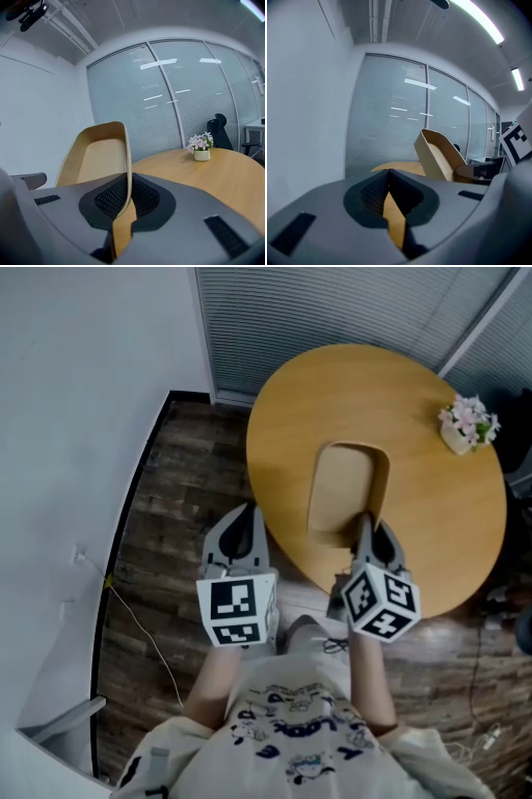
is the spot at pixel column 444, row 169 nearer to camera compared to the spot at pixel column 421, row 100
Yes or no? Yes.
Which is nearer in depth, the spot at pixel column 451, row 163 or the spot at pixel column 409, row 141? The spot at pixel column 451, row 163.
From the camera's point of view, is the spot at pixel column 406, row 67 or the spot at pixel column 369, row 72 farther away? The spot at pixel column 406, row 67.
Find out if the spot at pixel column 406, row 148 is farther than 700 millimeters from the camera
Yes or no? Yes.
Measure how far the spot at pixel column 444, row 169 and the spot at pixel column 421, row 100 are from each other. 1067 millimeters.
Estimate the real-world distance between the spot at pixel column 406, row 67 and the spot at pixel column 369, row 72. 576 millimeters.
